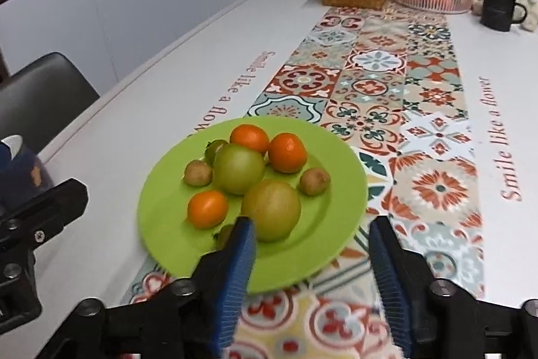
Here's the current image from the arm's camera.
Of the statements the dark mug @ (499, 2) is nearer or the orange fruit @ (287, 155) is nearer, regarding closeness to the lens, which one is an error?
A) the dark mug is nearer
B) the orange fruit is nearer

A) the dark mug is nearer

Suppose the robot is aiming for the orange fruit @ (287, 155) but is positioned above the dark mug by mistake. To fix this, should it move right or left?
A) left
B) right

A) left

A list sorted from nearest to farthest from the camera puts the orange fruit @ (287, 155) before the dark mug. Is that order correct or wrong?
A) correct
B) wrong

A) correct

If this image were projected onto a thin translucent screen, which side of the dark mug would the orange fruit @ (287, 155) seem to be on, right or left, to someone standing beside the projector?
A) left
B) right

A) left

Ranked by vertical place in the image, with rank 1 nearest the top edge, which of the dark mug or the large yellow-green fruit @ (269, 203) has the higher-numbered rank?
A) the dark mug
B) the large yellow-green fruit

B) the large yellow-green fruit

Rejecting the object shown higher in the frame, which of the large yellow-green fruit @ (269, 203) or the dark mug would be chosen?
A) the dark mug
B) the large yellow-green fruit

B) the large yellow-green fruit

